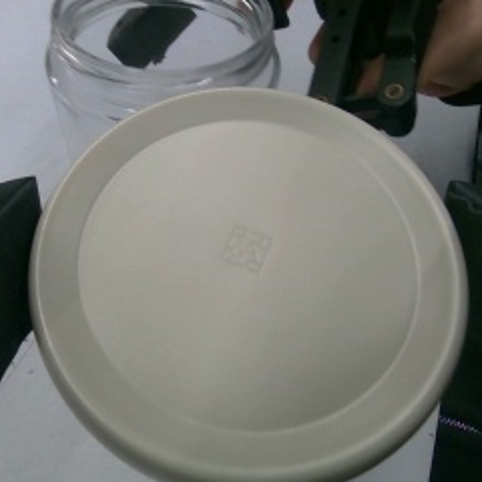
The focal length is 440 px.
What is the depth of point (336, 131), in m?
0.090
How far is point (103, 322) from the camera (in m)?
0.077
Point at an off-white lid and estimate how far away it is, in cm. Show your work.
Location: (244, 274)
Edges: (31, 285), (464, 285)
Size in the image = 464 − 31 = 433 px
Real size ≈ 7.8 cm
Distance from the camera = focal length × real size ÷ size in the image = 440 × 7.8 ÷ 433 = 7.9 cm
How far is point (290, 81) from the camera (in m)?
0.358
